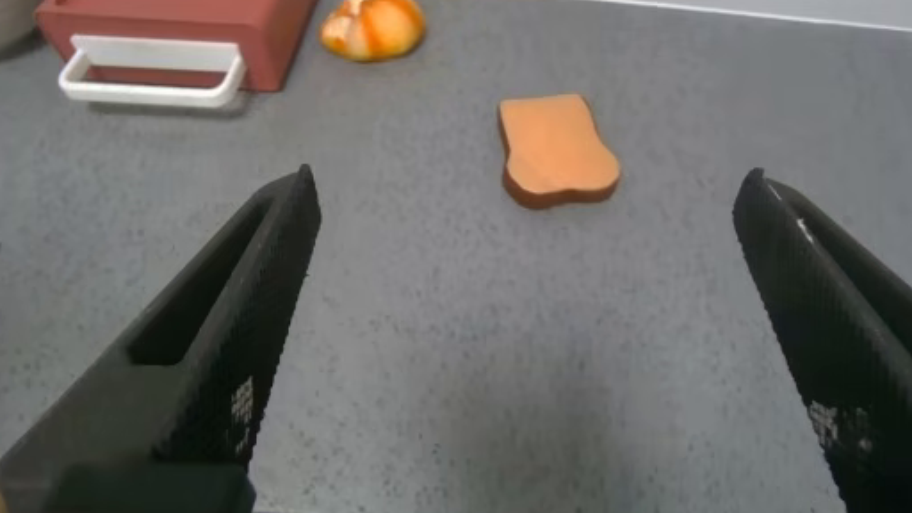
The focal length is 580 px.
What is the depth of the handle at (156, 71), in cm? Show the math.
True span ≈ 15.5 cm
Endpoints: (65, 67), (243, 76)
Span in pixels = sqrt((243 - 65)^2 + (76 - 67)^2) = 178 px
Depth = focal length * true span / span in pixels = 580 * 15.5 / 178 = 50.5 cm
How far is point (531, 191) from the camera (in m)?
0.466
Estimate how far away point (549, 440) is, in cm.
37.2
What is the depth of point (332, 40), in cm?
57.2
